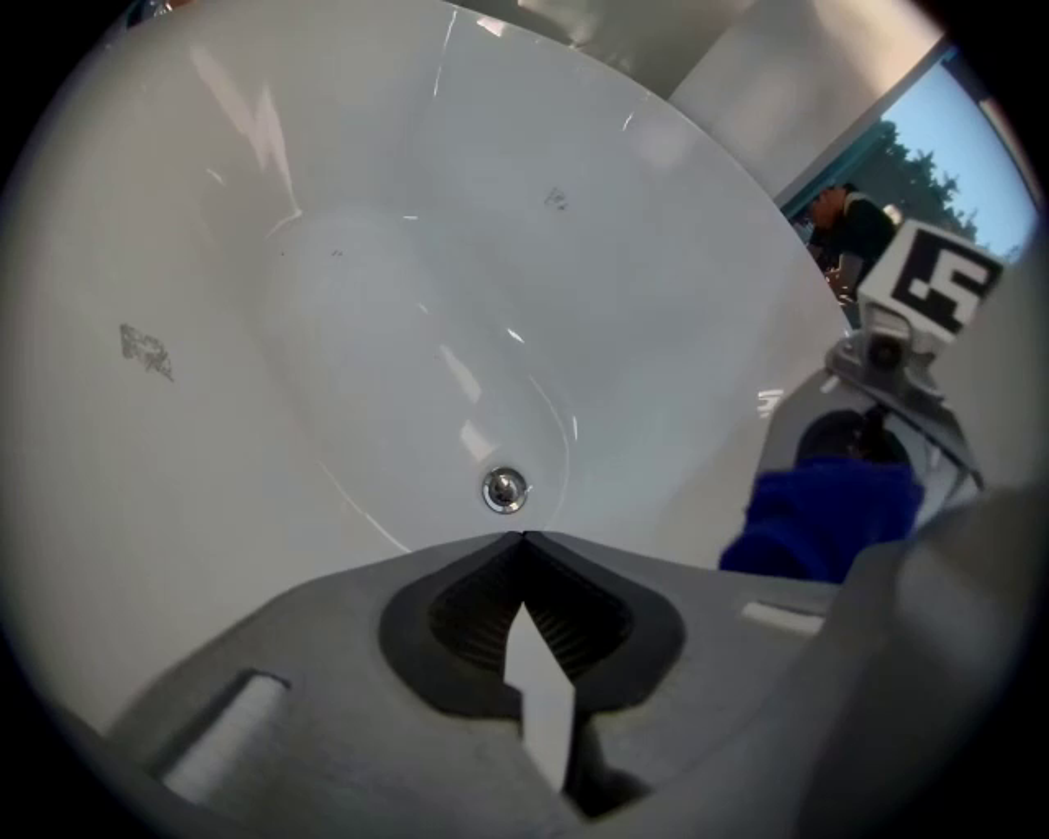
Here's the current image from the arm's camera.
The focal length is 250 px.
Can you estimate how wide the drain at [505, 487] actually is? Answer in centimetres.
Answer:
About 6.4 centimetres across.
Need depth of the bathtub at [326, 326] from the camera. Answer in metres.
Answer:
Looks like 0.328 metres.
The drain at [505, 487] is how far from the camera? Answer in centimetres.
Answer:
34.8 centimetres.
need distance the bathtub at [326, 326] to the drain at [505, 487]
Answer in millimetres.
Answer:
Roughly 388 millimetres in a straight line.
